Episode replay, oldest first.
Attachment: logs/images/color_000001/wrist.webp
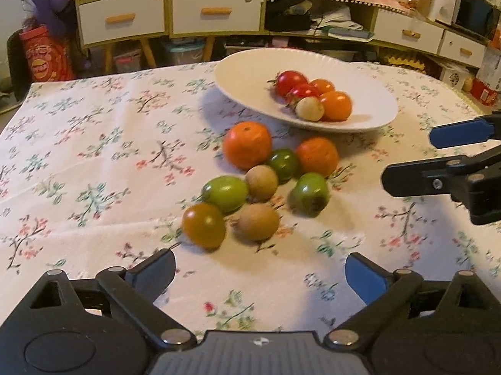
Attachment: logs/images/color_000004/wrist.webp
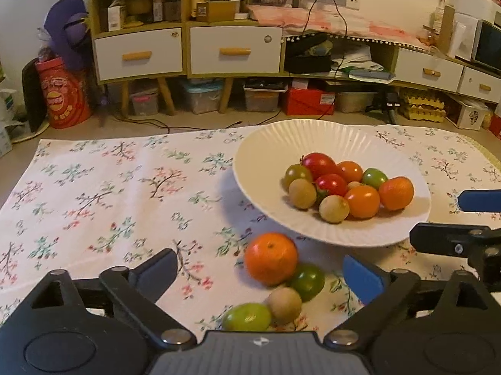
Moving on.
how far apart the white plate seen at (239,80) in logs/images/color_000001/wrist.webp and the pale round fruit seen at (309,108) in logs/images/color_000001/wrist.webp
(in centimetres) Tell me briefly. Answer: I get 9.8 cm.
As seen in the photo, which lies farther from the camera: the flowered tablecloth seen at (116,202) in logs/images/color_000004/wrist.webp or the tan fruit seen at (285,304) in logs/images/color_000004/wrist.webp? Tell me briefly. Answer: It's the flowered tablecloth.
